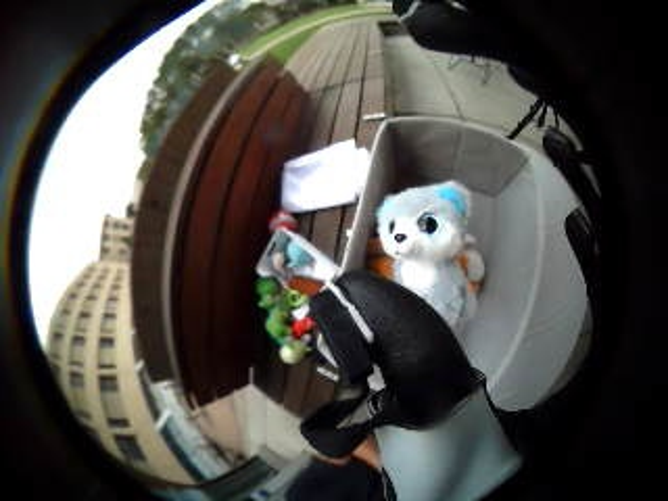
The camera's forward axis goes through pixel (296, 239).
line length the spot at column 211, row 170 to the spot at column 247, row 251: 19.0 inches
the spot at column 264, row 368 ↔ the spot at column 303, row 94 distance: 81.0 inches
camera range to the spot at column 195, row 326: 28.1 inches
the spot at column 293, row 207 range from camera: 34.8 inches
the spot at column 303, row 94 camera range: 40.8 inches
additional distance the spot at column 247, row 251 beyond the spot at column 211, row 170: 7.3 inches
